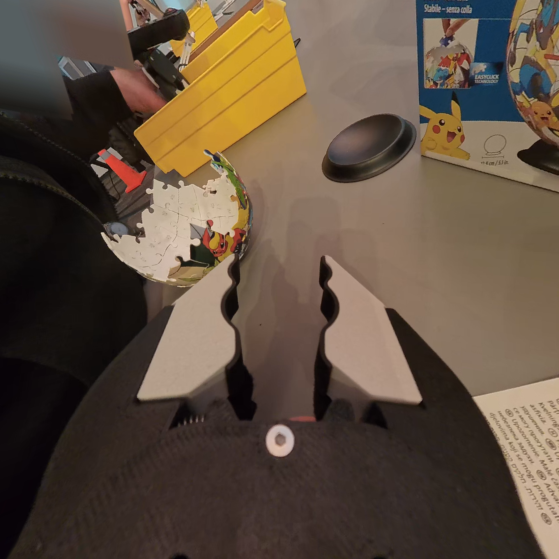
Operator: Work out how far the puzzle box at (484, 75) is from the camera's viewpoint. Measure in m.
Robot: approx. 0.13 m
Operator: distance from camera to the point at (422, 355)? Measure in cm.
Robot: approx. 7 cm
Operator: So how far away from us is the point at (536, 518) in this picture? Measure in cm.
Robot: approx. 9 cm
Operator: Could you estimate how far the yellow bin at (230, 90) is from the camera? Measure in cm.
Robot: approx. 36 cm
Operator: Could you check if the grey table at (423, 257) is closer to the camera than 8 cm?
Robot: no
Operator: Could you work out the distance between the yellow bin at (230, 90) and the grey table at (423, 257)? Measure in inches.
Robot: approx. 15 in
